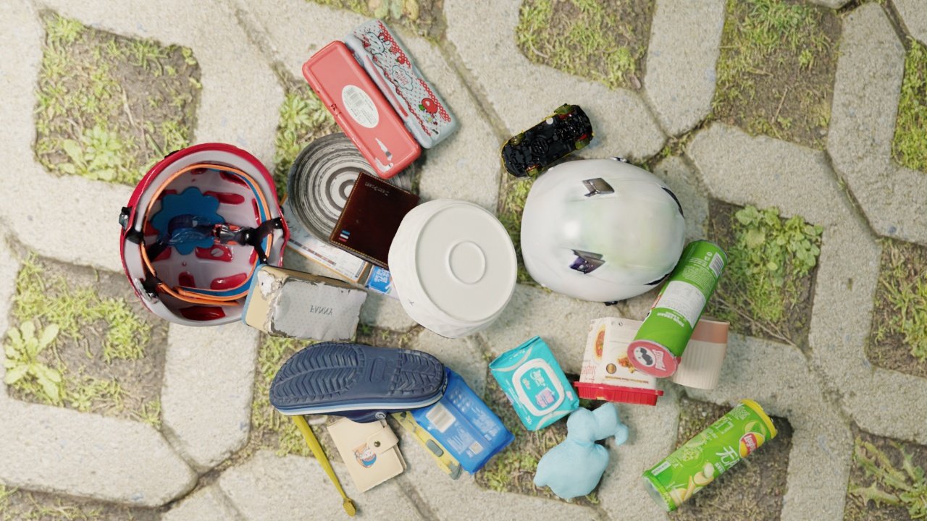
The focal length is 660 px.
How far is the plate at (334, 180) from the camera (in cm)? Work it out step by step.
Edges: (309, 231), (411, 166)
Real span parallel to the image plane: about 17.4 cm
Apparent span = sqrt((411 - 309)^2 + (231 - 166)^2) = 121 px
Depth = focal length * real span / apparent span = 660 * 17.4 / 121 = 94.9 cm
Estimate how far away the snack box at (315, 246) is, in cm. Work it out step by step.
Edges: (281, 206), (368, 276)
Real span parallel to the image plane: about 16.2 cm
Apparent span = sqrt((368 - 281)^2 + (276 - 206)^2) = 112 px
Depth = focal length * real span / apparent span = 660 * 16.2 / 112 = 95.5 cm
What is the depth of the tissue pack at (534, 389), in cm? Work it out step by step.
Edges: (513, 348), (557, 420)
Real span parallel to the image plane: about 12.9 cm
Apparent span = sqrt((557 - 513)^2 + (420 - 348)^2) = 84 px
Depth = focal length * real span / apparent span = 660 * 12.9 / 84 = 101.4 cm
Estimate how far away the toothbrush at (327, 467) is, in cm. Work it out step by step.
Edges: (296, 415), (354, 515)
Real span parallel to the image plane: about 17.3 cm
Apparent span = sqrt((354 - 296)^2 + (515 - 415)^2) = 116 px
Depth = focal length * real span / apparent span = 660 * 17.3 / 116 = 98.4 cm
